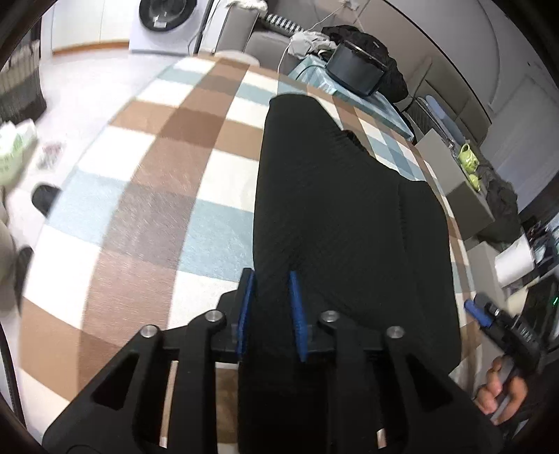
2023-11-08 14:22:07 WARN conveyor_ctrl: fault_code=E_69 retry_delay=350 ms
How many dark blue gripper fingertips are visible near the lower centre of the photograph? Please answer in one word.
Two
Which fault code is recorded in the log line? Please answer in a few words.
E_69
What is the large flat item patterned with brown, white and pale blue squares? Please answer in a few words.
A table with a checked covering
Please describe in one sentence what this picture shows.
A piece of black fabric, apparently a garment, lies spread out in front of a robotic gripper, with various items and cables in the background.
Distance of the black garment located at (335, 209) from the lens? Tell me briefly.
I'd estimate 19.9cm.
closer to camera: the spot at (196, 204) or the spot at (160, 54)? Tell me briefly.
The nearer one is the spot at (196, 204).
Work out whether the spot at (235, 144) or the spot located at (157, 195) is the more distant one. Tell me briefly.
The spot at (235, 144) is the more distant one.
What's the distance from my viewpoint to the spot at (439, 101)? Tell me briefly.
179.7cm.
